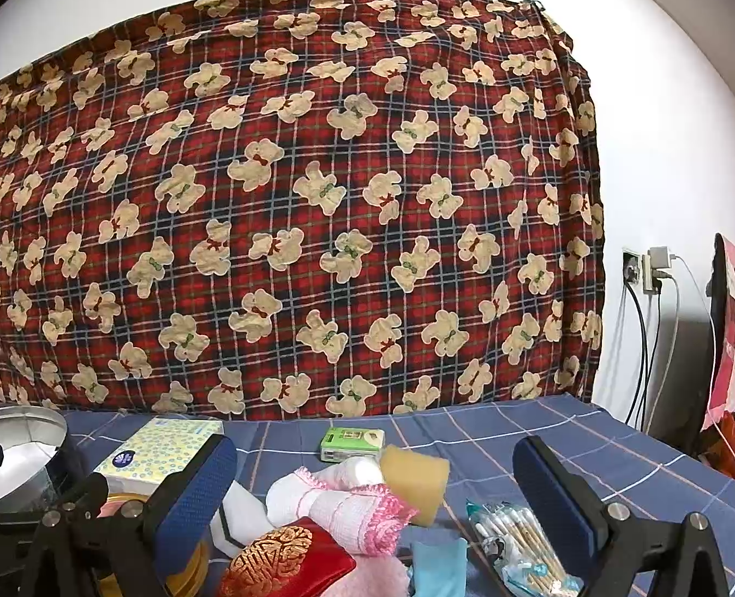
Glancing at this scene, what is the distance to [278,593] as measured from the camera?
10.7 centimetres

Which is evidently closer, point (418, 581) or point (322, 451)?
point (418, 581)

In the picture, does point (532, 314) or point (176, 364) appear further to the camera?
point (532, 314)

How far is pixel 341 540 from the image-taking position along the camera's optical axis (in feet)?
0.537

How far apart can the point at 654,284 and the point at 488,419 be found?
582 millimetres

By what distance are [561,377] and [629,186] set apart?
1.662 feet

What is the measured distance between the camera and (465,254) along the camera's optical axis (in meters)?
0.504

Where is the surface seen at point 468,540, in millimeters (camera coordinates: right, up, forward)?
(81, -189, 206)

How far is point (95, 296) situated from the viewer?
1.230ft

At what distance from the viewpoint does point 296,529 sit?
156 millimetres

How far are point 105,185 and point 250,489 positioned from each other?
0.463 meters

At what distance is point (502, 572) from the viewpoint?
141 millimetres

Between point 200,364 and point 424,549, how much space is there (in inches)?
15.09

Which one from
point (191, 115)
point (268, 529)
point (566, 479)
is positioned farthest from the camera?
point (191, 115)

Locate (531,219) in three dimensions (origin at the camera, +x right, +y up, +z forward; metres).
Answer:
(0.286, 0.146, 0.530)

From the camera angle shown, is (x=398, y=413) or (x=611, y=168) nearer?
(x=398, y=413)

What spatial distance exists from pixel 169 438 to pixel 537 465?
31.1 cm

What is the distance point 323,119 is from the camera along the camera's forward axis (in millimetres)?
428

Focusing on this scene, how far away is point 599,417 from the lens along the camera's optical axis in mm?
416

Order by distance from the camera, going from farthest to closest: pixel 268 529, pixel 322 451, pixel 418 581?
pixel 322 451, pixel 268 529, pixel 418 581

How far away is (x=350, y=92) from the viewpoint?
429 mm

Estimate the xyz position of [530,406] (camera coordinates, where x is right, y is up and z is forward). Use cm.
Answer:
(27.9, -17.7, 50.2)

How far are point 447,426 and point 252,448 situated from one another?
26.8 centimetres
